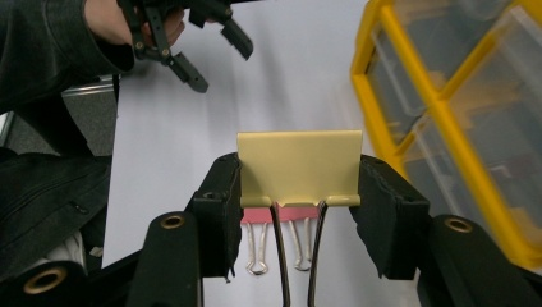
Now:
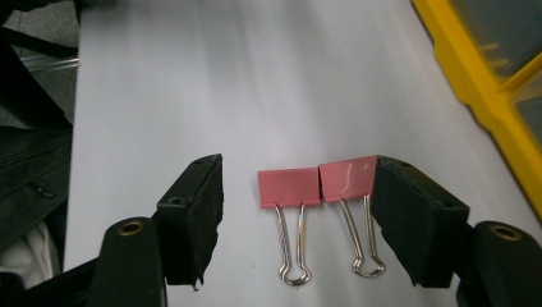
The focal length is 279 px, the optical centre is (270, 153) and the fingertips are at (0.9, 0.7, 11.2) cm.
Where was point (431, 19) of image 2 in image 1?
[362, 101]
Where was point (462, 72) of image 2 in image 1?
[376, 139]
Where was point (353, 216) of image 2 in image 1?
[298, 232]
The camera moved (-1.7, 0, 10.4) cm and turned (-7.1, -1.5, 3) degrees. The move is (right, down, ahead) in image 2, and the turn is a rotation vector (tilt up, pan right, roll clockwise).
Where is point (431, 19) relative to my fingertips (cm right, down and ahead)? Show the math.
Match in image 1: (362, 101)
Lens distortion: small
Corrected for the turn = (362, 101) rotated by (7.1, 1.5, -3) degrees = (369, 58)
Shift in x = 369 - 431 = -62 px
Pixels from centre = 369 - 270 = 99 px
Depth = (focal length × move right - pixels from centre × move ahead) / shift = (279 × (-1.7) - 99 × 10.4) / (-62) = (-474.3 - 1029.6) / (-62) = -1503.9 / (-62) = 24.3 cm
Right of the camera ≈ 14.2 cm
Down from the camera ≈ -11.7 cm
Offset = (right, down, depth) - fingertips = (14.2, -11.7, 24.3) - (0.9, 0.7, 11.2) = (13.3, -12.4, 13.1) cm
Is that point where the fingertips would close? no
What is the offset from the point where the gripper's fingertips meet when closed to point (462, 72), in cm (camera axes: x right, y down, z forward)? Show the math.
Match in image 1: (376, 139)
Lens distortion: small
Corrected for the turn = (376, 139) rotated by (7.1, 1.5, -3) degrees = (384, 98)
Shift in x = 384 - 462 = -78 px
Pixels from centre = 384 - 270 = 114 px
Depth = (focal length × move right - pixels from centre × move ahead) / shift = (279 × (-1.7) - 114 × 10.4) / (-78) = (-474.3 - 1185.6) / (-78) = -1659.9 / (-78) = 21.3 cm
Right of the camera ≈ 14.8 cm
Down from the camera ≈ -6.3 cm
Offset = (right, down, depth) - fingertips = (14.8, -6.3, 21.3) - (0.9, 0.7, 11.2) = (13.9, -7.0, 10.1) cm
Is that point where the fingertips would close? no
